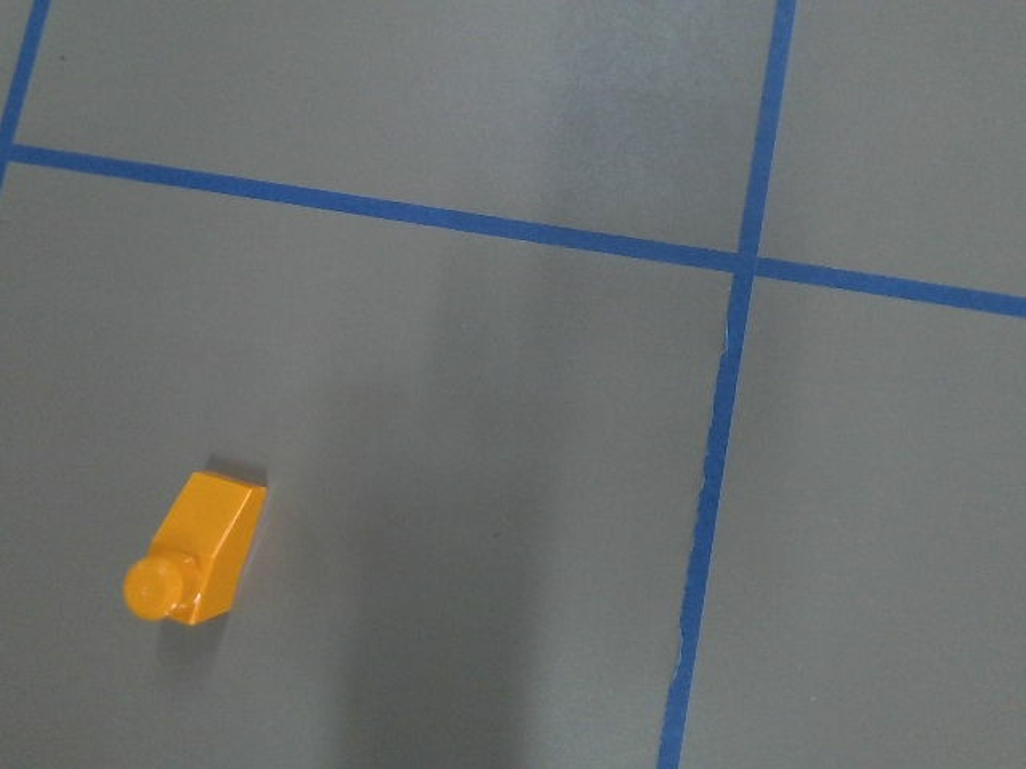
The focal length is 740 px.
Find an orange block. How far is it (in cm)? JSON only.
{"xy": [183, 583], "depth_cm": 31.9}
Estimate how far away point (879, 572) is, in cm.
35.1
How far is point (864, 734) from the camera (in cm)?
34.3
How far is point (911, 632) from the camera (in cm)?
34.7
